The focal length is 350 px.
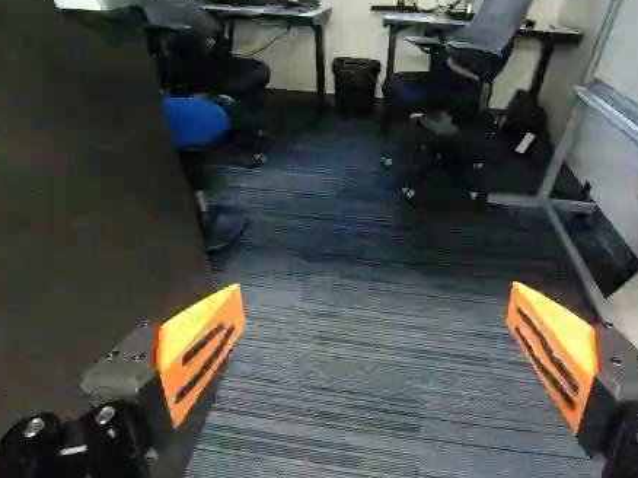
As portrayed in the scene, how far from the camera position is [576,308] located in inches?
47.90

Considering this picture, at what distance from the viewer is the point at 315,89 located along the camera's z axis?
9.840ft

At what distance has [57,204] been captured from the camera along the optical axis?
0.508m

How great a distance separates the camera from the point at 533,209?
1.695m

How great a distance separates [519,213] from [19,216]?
72.75 inches

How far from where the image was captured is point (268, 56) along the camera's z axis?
2896mm

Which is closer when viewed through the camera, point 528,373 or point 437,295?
point 528,373

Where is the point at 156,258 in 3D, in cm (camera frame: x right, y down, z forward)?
(-31.9, 3.6, 75.1)

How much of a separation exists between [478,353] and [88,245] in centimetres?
109.3

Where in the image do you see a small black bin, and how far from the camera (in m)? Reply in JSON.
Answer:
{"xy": [357, 85], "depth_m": 2.611}

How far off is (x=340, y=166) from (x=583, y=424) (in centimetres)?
206.7

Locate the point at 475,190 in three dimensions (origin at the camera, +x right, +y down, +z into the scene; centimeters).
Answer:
(86.3, -26.9, 180.8)

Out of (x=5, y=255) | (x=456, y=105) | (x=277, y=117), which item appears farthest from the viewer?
(x=277, y=117)

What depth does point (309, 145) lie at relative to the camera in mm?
2340

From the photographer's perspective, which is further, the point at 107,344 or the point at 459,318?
the point at 459,318

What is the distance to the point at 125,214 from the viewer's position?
0.646m

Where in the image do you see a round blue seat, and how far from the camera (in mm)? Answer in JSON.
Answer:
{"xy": [194, 123], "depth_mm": 1221}

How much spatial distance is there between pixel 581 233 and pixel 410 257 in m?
0.897

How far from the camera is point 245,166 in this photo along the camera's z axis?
2136 millimetres
